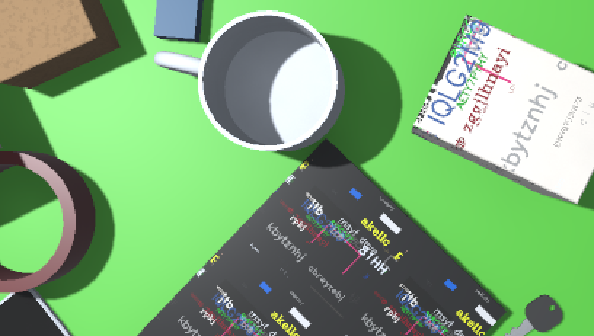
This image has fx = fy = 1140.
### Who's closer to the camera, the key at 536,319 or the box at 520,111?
Looks like the box.

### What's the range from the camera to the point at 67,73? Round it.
Approximately 79 cm.

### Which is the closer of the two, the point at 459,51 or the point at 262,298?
The point at 459,51 is the nearer one.

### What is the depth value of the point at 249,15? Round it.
Roughly 69 cm.

